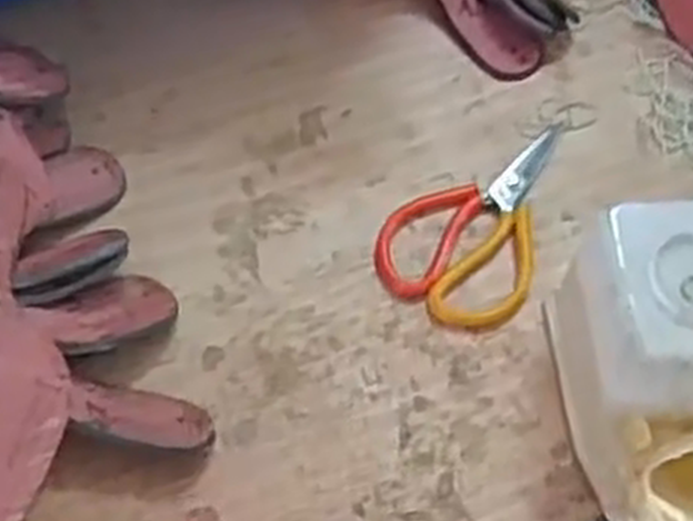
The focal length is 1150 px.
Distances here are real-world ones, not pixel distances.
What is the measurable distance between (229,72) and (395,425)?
1.063 ft

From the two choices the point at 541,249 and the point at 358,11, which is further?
the point at 358,11

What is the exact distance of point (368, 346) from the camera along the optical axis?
30.92 inches

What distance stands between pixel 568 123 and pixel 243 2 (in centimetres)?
27.6

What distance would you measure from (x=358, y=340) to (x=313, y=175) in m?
0.142

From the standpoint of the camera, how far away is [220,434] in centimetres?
74.2

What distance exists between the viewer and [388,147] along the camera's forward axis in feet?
2.911

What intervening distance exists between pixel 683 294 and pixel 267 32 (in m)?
0.412

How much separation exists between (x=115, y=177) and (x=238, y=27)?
0.596 ft

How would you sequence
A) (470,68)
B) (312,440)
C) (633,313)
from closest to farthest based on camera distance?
(633,313), (312,440), (470,68)

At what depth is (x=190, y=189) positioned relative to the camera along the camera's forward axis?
2.782 ft

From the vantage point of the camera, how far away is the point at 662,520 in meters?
0.689

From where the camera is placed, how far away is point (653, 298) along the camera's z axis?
0.676m

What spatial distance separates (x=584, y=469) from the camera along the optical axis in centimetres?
74.6

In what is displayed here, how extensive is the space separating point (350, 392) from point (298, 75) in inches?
10.75

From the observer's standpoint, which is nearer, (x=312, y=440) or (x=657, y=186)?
(x=312, y=440)

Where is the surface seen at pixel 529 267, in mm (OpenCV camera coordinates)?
(128, 6, 826)

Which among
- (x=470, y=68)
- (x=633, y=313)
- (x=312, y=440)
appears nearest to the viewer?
(x=633, y=313)

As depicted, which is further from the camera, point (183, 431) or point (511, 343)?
point (511, 343)

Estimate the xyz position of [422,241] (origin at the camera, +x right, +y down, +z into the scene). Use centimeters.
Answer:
(5.4, -1.3, 83.1)

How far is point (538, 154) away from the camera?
0.884 metres

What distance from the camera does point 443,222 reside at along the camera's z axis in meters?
0.840

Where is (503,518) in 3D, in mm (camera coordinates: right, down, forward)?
(100, 164, 729)
